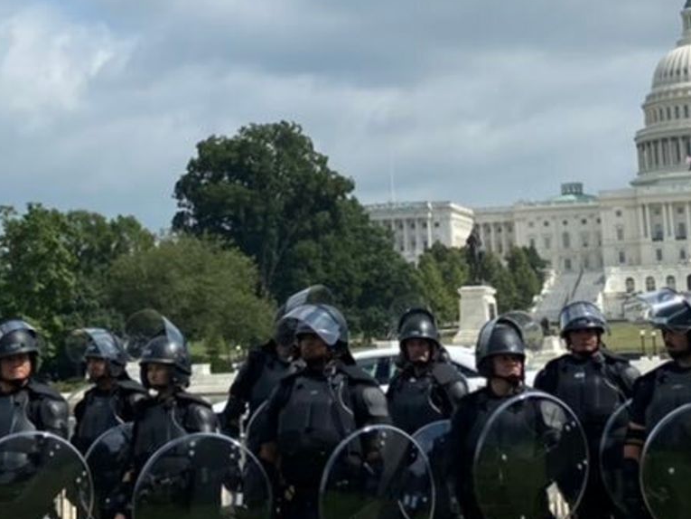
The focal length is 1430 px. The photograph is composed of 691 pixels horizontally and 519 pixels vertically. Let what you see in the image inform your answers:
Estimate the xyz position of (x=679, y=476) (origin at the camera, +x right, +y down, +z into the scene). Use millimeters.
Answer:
(1658, 1074, 7069)

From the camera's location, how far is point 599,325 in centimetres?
914

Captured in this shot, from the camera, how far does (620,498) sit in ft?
25.5

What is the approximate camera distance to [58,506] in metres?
7.63

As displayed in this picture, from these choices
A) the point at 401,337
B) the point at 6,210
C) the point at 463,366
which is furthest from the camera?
the point at 6,210

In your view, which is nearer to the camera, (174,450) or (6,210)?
(174,450)

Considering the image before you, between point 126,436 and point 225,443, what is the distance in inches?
38.5

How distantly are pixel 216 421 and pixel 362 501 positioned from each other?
38.1 inches

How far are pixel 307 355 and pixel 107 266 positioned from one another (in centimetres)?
6385

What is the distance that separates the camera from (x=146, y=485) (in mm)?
7409

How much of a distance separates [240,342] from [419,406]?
5772 centimetres

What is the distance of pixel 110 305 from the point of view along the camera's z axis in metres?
65.4

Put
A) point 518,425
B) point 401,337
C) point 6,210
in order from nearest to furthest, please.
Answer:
point 518,425 → point 401,337 → point 6,210

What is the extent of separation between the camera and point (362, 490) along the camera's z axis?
7.35 meters

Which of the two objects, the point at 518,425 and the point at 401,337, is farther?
the point at 401,337

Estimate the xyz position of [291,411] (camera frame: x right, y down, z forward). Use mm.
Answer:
(-288, 809, 7566)

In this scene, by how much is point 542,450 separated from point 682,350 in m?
0.96

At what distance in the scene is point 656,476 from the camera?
7.10 m

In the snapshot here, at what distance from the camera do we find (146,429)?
7.78 meters

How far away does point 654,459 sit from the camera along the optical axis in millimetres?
7107

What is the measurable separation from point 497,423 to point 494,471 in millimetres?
245

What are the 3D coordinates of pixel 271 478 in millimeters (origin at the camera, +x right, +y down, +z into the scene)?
(-397, 1173, 7613)

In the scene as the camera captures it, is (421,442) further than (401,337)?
No
